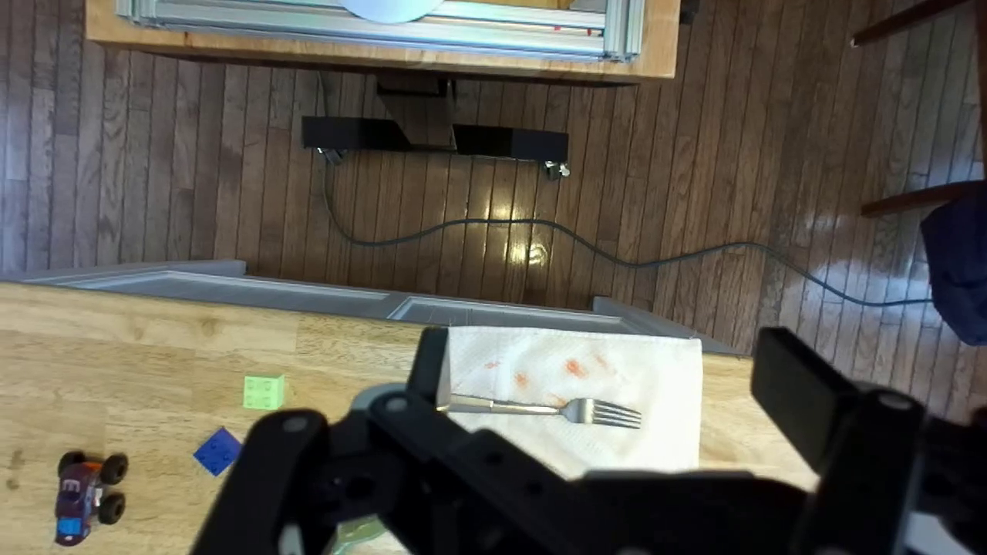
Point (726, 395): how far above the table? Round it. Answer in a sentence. Its height is 0 cm.
